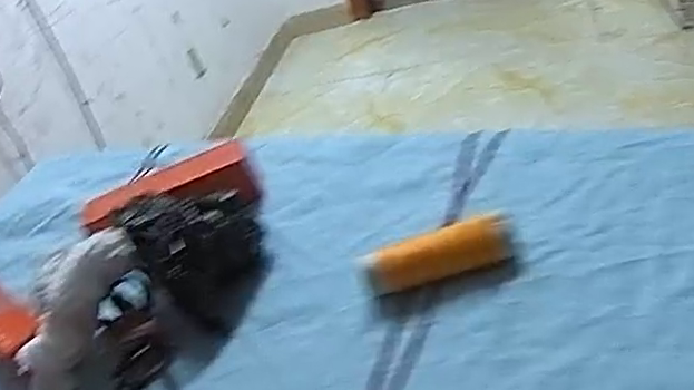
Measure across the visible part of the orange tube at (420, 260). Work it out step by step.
Physical size ~ 5.5 cm
Edges: (365, 276), (512, 235)
Size in pixels = sqrt((512 - 365)**2 + (276 - 235)**2) = 153 px
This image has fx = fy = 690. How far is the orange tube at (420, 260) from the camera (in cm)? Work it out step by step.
Distance from the camera = focal length * physical size / size in pixels = 690 * 5.5 / 153 = 24.8 cm
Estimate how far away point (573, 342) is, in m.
0.211
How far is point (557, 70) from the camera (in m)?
1.916
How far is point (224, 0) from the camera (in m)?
2.271
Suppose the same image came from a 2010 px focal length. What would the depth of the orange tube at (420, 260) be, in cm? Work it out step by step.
Distance from the camera = focal length * physical size / size in pixels = 2010 * 5.5 / 153 = 72.3 cm
